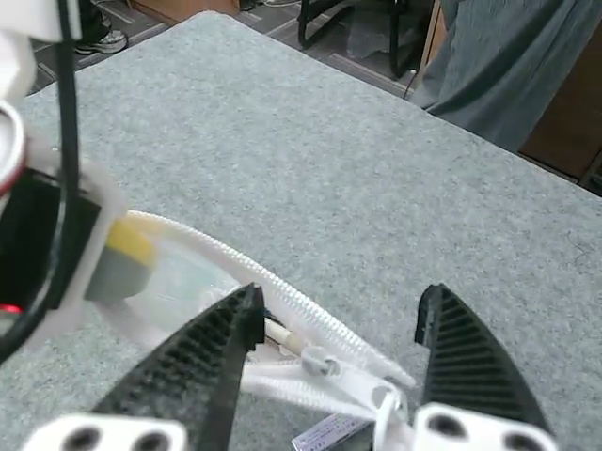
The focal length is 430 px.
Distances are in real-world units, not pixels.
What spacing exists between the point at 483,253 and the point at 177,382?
33.9cm

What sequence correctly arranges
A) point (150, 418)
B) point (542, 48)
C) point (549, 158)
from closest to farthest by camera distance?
point (150, 418) < point (542, 48) < point (549, 158)

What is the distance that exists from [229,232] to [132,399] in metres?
0.31

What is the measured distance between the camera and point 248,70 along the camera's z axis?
1.727ft

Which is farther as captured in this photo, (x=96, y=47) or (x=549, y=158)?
(x=96, y=47)

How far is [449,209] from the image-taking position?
1.309ft

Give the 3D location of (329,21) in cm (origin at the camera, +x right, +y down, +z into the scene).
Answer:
(13.4, -78.6, 168.6)

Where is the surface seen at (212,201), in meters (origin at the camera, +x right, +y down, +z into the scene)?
(-0.080, -0.019, 0.410)

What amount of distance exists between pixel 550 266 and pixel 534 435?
337 millimetres

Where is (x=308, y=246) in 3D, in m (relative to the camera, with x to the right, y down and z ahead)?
(0.011, 0.023, 0.379)

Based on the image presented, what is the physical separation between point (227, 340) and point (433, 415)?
1.92 inches

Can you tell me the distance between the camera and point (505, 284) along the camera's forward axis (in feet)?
1.16

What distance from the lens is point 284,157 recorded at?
1.450 feet

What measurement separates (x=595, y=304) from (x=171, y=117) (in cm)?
44.3

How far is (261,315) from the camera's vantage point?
0.12 metres

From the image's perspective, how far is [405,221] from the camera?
0.39 metres

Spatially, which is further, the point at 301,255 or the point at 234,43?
the point at 234,43

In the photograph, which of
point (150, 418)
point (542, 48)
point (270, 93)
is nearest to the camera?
point (150, 418)

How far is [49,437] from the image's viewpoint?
71mm

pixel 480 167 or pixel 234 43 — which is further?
pixel 234 43

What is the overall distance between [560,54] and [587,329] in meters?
0.54

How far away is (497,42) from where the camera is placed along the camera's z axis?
0.71 metres

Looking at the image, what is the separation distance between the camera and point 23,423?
0.30 m
